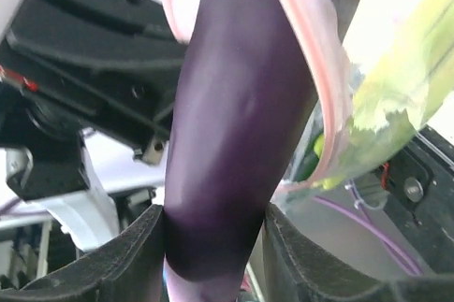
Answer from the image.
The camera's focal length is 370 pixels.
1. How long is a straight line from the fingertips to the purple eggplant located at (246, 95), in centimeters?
Approximately 5.9 cm.
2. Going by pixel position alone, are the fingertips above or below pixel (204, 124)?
Below.
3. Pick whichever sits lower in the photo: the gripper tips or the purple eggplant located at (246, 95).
The gripper tips.
